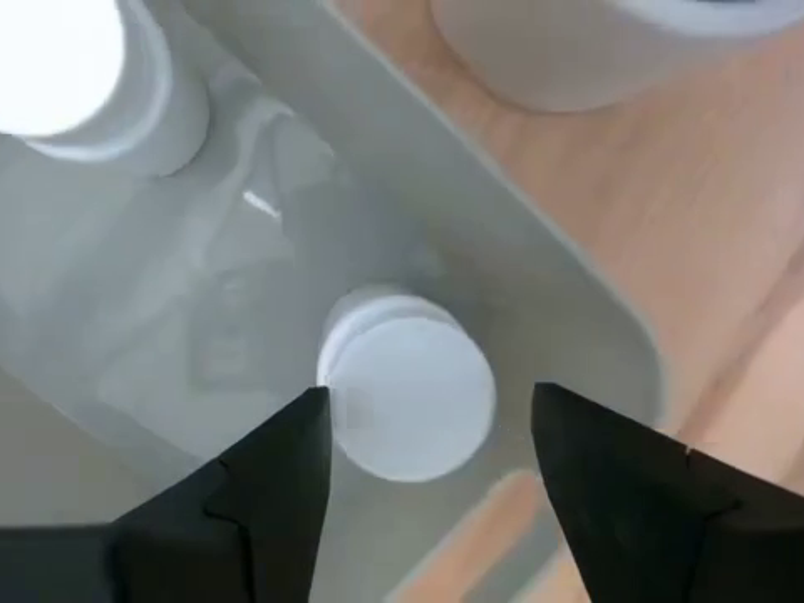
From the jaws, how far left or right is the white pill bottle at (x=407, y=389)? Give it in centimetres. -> 0.4cm to the left
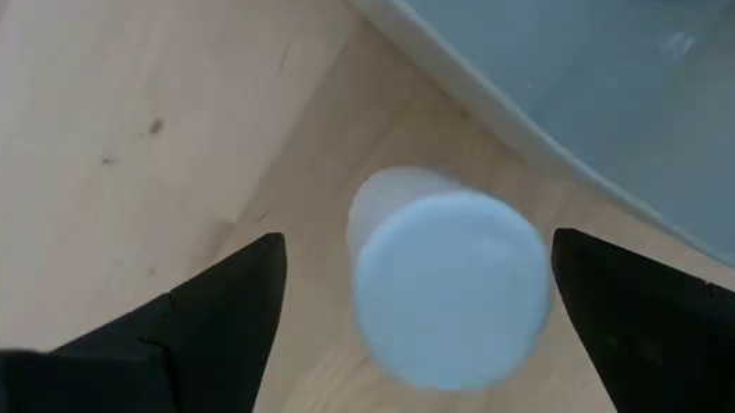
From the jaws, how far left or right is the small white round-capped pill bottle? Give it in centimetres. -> 0.3cm to the right
